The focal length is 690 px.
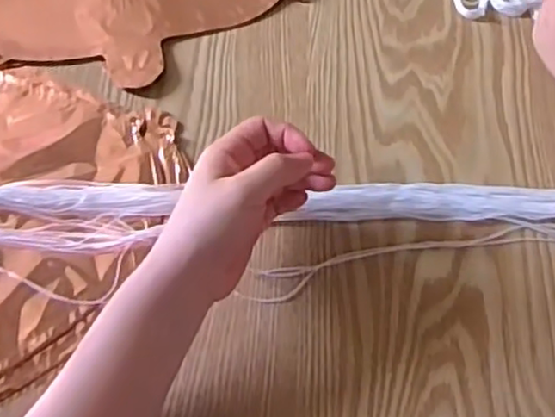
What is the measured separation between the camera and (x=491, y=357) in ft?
1.483

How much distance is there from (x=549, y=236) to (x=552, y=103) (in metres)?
0.109

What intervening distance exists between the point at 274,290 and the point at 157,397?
106 millimetres

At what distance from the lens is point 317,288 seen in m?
0.470

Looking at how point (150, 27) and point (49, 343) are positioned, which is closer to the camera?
point (49, 343)

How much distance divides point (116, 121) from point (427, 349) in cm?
26.9

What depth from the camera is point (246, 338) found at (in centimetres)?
45.8

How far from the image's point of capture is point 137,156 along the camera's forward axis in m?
0.501

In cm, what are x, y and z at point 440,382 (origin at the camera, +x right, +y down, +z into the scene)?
(10.4, 10.8, 44.7)

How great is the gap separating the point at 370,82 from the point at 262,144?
0.470 feet

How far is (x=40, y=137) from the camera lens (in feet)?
1.680

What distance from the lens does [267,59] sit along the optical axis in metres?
0.534

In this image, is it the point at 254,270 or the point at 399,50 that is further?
the point at 399,50

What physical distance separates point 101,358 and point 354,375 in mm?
159

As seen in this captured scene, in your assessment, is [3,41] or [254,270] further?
[3,41]

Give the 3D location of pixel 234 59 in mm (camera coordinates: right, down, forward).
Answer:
(-33, -118, 535)

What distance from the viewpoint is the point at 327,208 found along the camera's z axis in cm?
48.0

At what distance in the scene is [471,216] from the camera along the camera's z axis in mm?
476

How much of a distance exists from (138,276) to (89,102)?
0.612 feet

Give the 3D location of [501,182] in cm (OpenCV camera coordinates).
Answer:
(16.4, -2.0, 49.4)

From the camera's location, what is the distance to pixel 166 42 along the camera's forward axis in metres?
0.537
